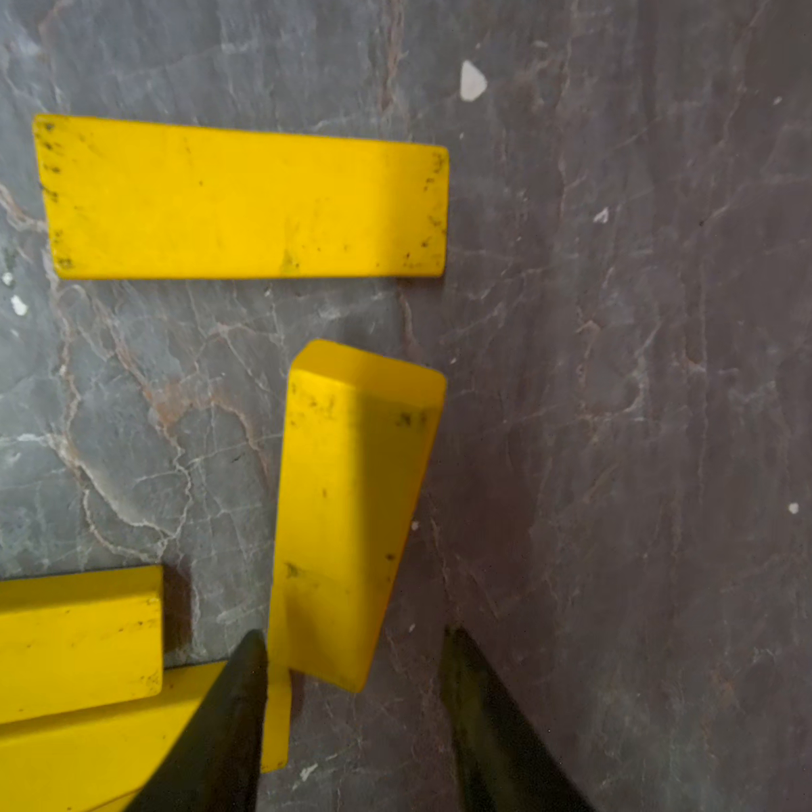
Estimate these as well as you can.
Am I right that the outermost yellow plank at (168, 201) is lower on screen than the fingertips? no
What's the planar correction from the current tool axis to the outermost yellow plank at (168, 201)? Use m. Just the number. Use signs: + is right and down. (-0.039, -0.079)
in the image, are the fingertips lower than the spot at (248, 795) no
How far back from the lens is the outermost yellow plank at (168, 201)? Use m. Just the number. 0.097
